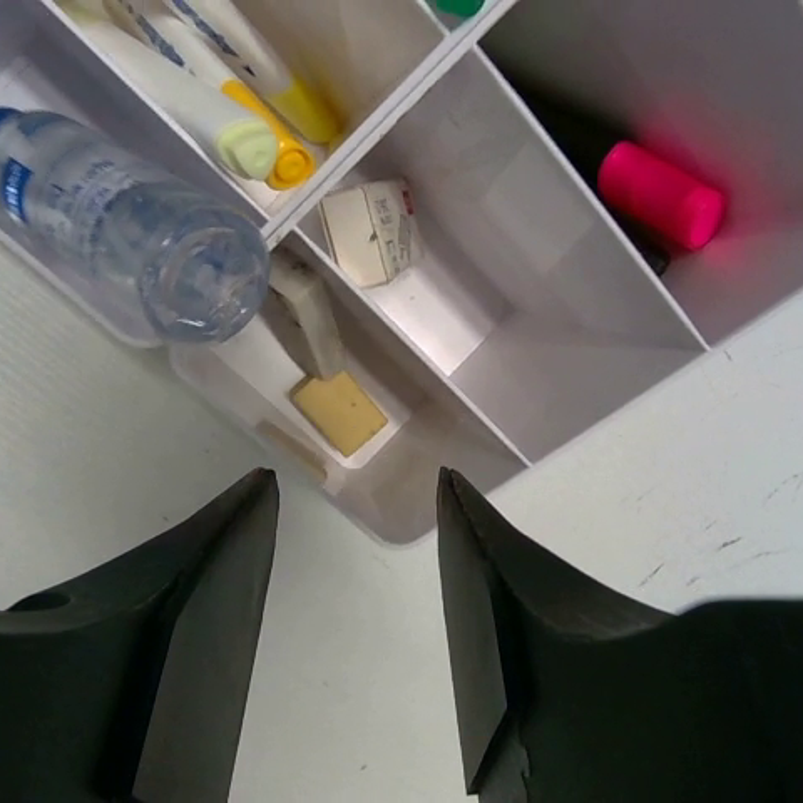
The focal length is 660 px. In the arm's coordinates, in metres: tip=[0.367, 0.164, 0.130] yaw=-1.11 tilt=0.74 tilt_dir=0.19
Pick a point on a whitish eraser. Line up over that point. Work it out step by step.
Whitish eraser: at (370, 225)
Going straight down, the gripper lands at: (302, 407)
Error right in the picture ≈ 0.015 m
Error up in the picture ≈ 0.063 m
Picture right, in the arm's axes = (cos(yaw), sin(yaw)) = (cos(-1.11), sin(-1.11)) = (0.445, -0.896)
Picture up, in the arm's axes = (-sin(yaw), cos(yaw)) = (0.896, 0.445)
Move = error right · picture right + error up · picture up = 0.015 · (0.445, -0.896) + 0.063 · (0.896, 0.445) = (0.063, 0.015) m
Target = tip + move = (0.367, 0.164) + (0.063, 0.015) = (0.430, 0.179) m
Length of the move = √(0.063² + 0.015²) = 0.065 m
Lined up before the move (within 0.02 m)? 0.065 ≥ 0.02, so no
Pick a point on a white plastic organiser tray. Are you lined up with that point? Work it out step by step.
White plastic organiser tray: at (529, 325)
Going straight down, the gripper lands at: (302, 407)
Error right in the picture ≈ 0.084 m
Error up in the picture ≈ 0.031 m
Picture right, in the arm's axes = (cos(yaw), sin(yaw)) = (cos(-1.11), sin(-1.11)) = (0.445, -0.896)
Picture up, in the arm's axes = (-sin(yaw), cos(yaw)) = (0.896, 0.445)
Move = error right · picture right + error up · picture up = 0.084 · (0.445, -0.896) + 0.031 · (0.896, 0.445) = (0.065, -0.061) m
Target = tip + move = (0.367, 0.164) + (0.065, -0.061) = (0.432, 0.103) m
Length of the move = √(0.065² + (-0.061)²) = 0.089 m
Lined up (within 0.02 m)? 0.089 ≥ 0.02, so no
